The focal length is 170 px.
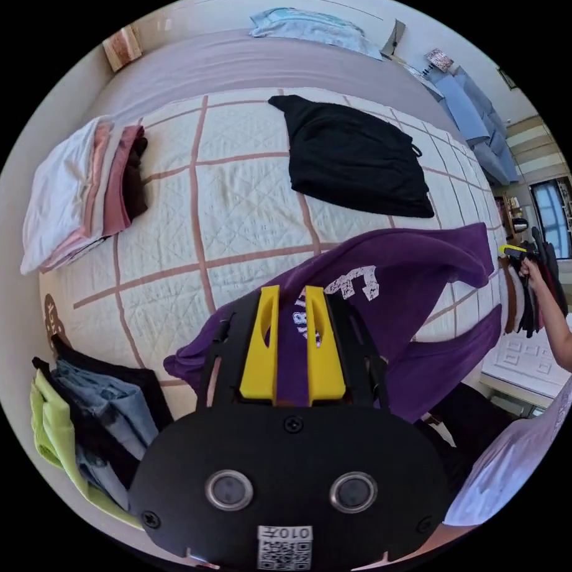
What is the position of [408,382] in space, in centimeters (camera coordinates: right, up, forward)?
(24.9, -19.3, 26.6)

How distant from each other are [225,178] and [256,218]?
9.0 centimetres

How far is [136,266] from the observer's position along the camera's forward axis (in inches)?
8.72

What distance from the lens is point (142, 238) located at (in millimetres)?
223

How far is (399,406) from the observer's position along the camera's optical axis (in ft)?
0.869

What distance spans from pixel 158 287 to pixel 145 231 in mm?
97

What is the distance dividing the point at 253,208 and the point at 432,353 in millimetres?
436

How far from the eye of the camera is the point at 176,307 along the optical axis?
0.230 meters

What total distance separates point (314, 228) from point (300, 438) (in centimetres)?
25.4

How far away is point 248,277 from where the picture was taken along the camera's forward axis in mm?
243

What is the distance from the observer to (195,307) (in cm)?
23.4

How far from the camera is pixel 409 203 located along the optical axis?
0.269 meters

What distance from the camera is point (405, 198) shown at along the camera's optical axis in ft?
0.869

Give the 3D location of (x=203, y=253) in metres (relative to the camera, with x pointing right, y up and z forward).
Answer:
(-0.120, 0.047, 0.235)

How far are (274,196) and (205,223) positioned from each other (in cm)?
11.1

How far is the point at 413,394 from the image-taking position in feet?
0.884

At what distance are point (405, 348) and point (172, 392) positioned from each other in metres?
0.415

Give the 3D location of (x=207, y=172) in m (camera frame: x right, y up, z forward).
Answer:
(-0.128, 0.186, 0.235)
